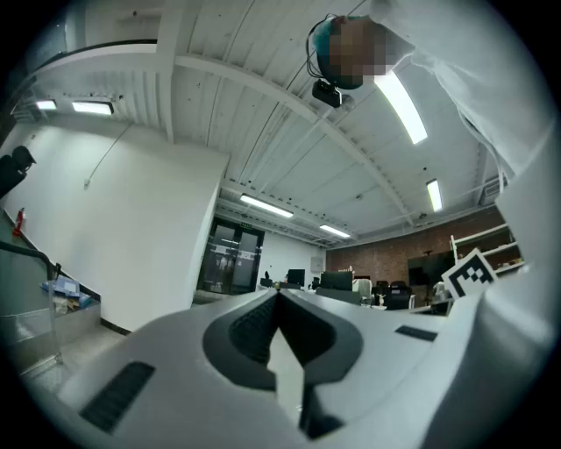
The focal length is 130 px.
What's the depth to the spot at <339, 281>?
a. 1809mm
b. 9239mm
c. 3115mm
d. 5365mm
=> a
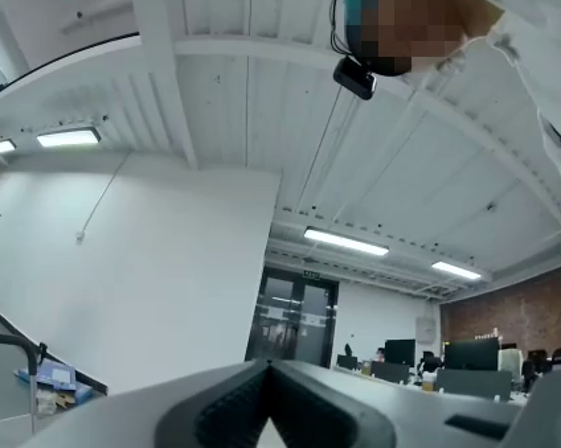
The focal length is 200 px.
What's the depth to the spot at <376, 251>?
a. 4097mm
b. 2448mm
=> b
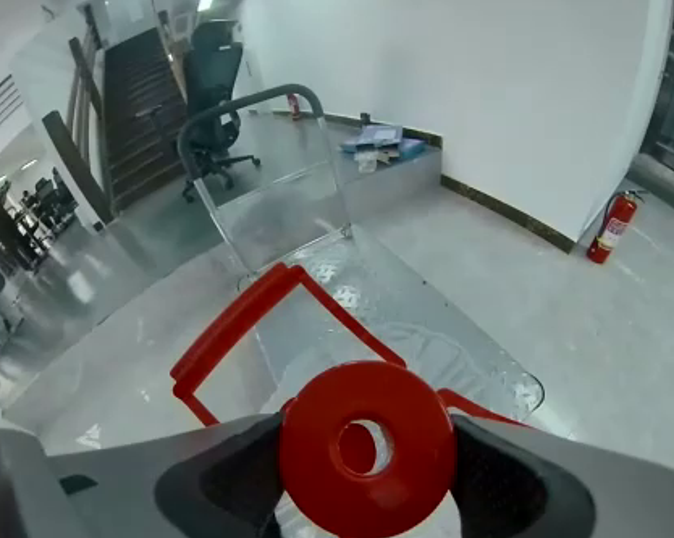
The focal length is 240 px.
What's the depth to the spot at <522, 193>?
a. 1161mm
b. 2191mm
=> a
